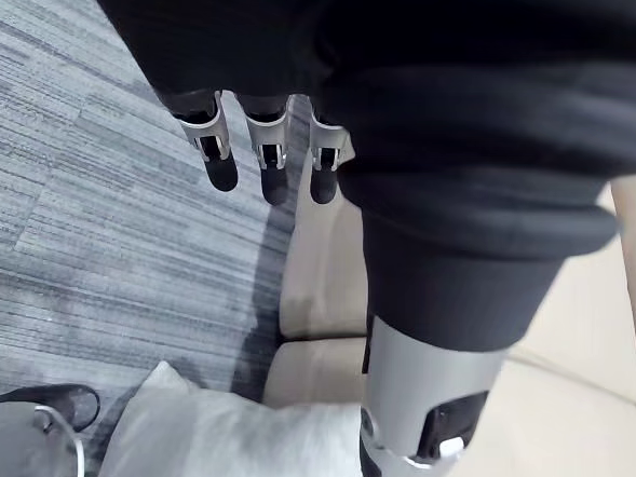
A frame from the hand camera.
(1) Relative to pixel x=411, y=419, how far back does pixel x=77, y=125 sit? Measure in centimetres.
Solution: Compared with pixel x=411, y=419, pixel x=77, y=125 is farther from the lens by 45.1 centimeters.
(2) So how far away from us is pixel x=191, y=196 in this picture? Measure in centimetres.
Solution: Along the camera's viewing axis, pixel x=191, y=196 is 57.2 centimeters out.
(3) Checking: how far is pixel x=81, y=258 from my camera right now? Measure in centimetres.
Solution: The distance from the camera to pixel x=81, y=258 is 48.1 centimeters.
